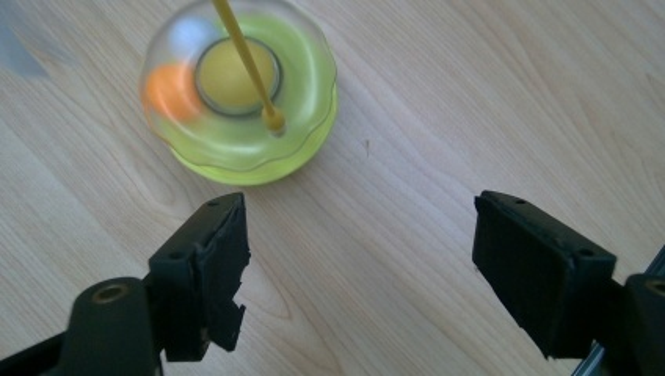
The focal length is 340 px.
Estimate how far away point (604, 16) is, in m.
0.244
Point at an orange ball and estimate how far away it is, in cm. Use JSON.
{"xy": [171, 94], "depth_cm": 14.3}
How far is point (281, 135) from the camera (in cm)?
14.6
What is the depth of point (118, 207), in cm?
18.4
